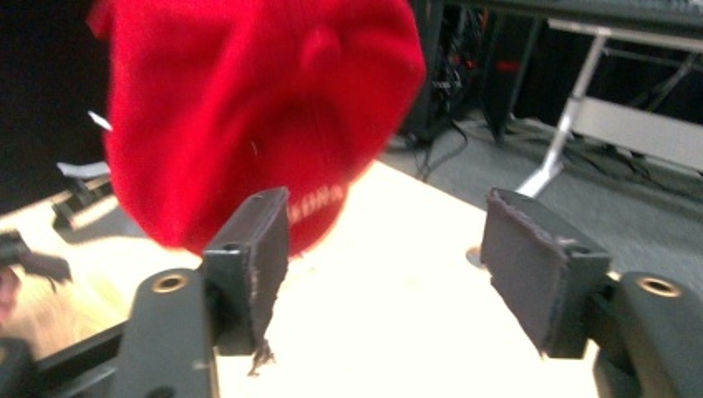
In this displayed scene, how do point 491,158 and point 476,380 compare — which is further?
point 491,158

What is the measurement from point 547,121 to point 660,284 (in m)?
2.310

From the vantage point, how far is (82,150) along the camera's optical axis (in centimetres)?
116.5

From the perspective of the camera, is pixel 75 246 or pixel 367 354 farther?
pixel 75 246

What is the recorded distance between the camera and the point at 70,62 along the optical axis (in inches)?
40.90

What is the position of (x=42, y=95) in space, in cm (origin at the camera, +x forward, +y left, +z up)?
(101.7, 87.7, 29.3)

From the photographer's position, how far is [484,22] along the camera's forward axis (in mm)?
1861

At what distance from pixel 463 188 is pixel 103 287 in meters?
1.440

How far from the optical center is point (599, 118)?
144.8cm

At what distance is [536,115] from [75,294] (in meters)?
2.251

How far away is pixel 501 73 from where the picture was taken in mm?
1705

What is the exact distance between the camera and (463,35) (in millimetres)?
1900

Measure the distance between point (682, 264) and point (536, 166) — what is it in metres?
0.678

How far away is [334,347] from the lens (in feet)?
1.216

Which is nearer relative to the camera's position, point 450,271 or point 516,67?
point 450,271

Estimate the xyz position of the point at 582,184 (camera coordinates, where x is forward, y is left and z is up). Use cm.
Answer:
(164.1, -106.3, 6.2)

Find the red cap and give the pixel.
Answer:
(249, 106)

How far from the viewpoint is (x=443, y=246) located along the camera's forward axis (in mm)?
488
